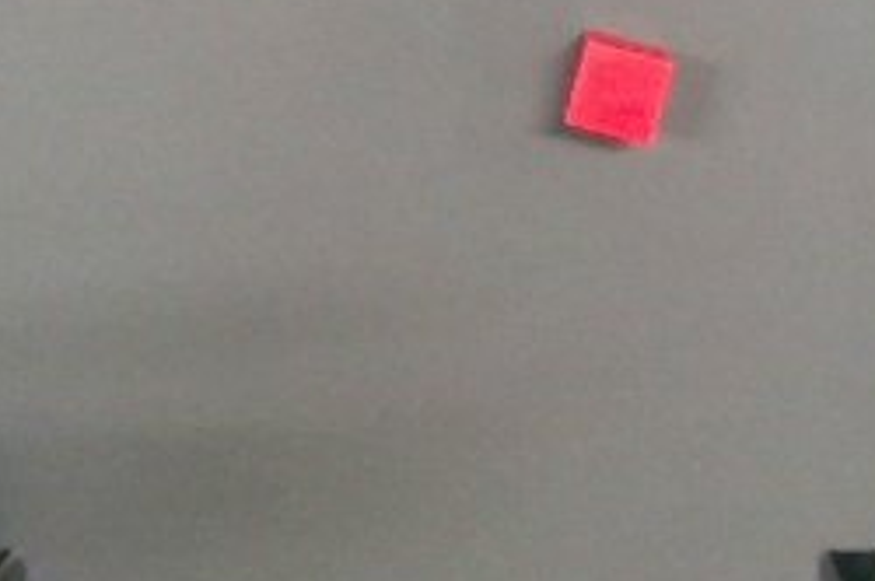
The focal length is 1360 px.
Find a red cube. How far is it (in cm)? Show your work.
Location: (621, 85)
Opposite edges: (607, 139), (630, 43)
Size in pixels = sqrt((630 - 607)^2 + (139 - 43)^2) = 99 px
Physical size: about 4.1 cm
Depth = focal length * physical size / size in pixels = 1360 * 4.1 / 99 = 56.3 cm
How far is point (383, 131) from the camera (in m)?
0.587
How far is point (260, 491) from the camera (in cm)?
62.1
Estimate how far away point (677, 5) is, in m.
0.571
